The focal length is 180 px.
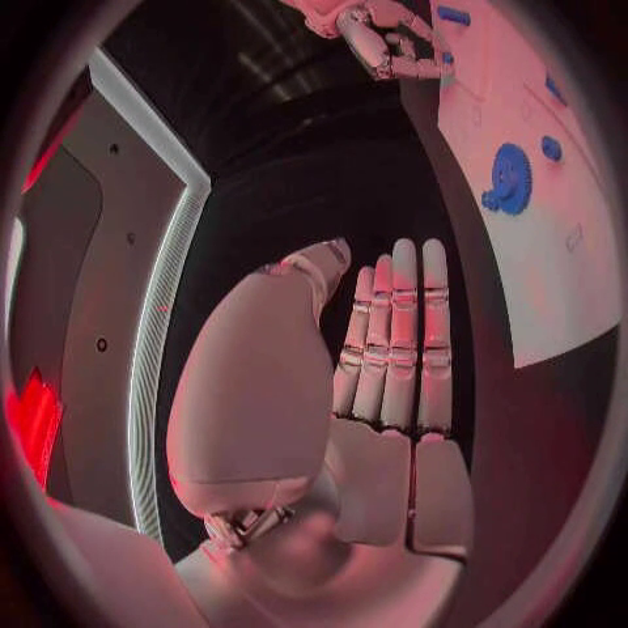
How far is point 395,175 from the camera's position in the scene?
2.101 ft

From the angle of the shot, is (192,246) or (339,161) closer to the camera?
(339,161)

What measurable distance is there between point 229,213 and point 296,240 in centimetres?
60.4

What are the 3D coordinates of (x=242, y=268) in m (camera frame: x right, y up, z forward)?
(-0.371, 0.184, 0.843)

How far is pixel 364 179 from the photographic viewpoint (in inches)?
27.44

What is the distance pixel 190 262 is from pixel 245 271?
632mm

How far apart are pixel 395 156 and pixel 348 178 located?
0.831 ft

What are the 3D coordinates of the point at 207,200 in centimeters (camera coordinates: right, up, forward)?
(-91.2, 76.4, 121.1)

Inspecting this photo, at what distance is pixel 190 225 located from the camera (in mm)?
1128

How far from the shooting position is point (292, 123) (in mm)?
885

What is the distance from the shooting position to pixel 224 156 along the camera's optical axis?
106.3 cm

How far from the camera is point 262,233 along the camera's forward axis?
2.777 feet

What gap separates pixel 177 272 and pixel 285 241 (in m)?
0.95

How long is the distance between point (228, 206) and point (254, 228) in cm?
38.8

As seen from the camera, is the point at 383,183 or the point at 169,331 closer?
the point at 383,183

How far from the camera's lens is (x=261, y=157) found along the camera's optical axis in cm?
104.8

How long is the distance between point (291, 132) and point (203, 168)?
2.647 feet

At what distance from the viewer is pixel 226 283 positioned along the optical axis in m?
0.86

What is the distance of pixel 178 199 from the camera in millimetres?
1045

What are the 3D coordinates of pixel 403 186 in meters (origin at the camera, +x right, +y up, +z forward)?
(0.368, 0.429, 0.616)

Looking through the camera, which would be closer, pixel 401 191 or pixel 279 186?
pixel 401 191
